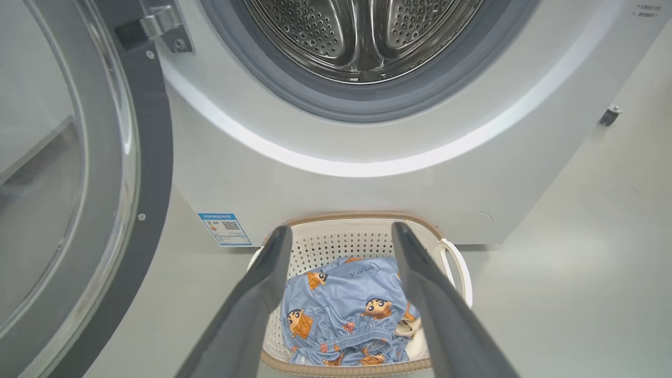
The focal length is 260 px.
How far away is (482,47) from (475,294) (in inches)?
16.22

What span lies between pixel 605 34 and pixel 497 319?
1.410ft

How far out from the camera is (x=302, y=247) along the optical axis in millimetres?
455

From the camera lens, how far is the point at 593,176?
0.68 meters

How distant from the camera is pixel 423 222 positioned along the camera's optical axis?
1.351 feet

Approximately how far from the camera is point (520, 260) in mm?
515

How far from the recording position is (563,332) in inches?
16.49

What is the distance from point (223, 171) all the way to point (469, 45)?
350 millimetres

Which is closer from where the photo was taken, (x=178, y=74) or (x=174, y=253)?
(x=178, y=74)

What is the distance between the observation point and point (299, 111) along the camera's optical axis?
32.9 centimetres

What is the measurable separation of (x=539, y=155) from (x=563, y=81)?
0.352ft

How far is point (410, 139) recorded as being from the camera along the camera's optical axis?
35.4 cm

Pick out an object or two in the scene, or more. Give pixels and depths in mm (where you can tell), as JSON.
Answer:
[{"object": "washing machine door", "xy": [153, 158]}, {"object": "clothes", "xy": [346, 299], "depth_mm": 387}]

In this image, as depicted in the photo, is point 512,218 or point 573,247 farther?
point 573,247

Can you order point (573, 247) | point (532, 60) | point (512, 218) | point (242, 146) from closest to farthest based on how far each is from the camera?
point (532, 60), point (242, 146), point (512, 218), point (573, 247)

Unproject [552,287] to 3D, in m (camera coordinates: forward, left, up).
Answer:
(0.473, -0.405, -0.195)

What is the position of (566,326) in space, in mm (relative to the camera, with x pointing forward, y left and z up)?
(425, -393, -244)

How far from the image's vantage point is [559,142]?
12.86 inches
